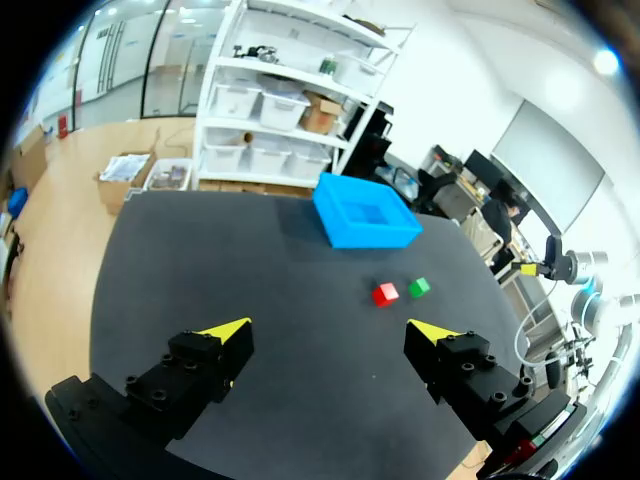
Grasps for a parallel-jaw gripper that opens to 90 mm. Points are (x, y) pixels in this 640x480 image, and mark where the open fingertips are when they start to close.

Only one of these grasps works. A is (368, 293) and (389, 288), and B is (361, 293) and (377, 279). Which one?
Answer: A

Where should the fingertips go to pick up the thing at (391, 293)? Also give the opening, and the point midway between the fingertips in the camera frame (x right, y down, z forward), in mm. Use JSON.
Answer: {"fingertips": [[370, 285], [384, 311]], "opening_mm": 55, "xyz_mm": [86, 95, 360]}

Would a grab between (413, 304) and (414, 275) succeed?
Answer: Yes

